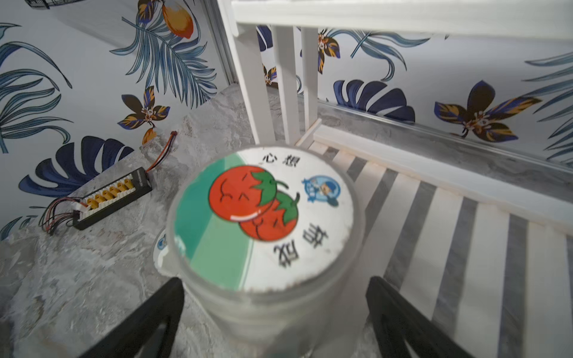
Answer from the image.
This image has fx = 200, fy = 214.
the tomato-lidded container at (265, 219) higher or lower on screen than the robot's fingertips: higher
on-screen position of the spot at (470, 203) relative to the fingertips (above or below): above
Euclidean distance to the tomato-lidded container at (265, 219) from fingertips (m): 0.04
